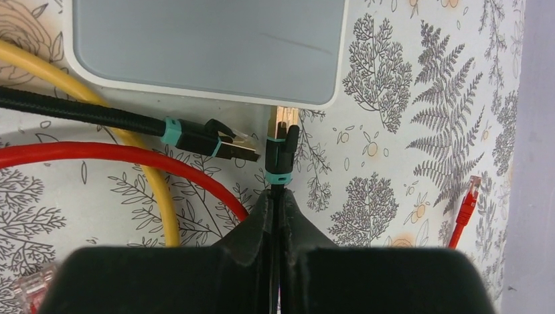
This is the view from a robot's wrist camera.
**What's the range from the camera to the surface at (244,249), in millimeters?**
About 75 mm.

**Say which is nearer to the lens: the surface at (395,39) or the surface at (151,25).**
The surface at (151,25).

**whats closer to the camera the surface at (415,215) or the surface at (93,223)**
The surface at (93,223).

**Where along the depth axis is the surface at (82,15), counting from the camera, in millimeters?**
About 98 mm.

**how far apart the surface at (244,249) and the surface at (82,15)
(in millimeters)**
About 95 mm.

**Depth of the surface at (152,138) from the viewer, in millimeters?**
About 118 mm.

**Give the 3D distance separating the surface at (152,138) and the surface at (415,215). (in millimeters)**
About 198 mm.

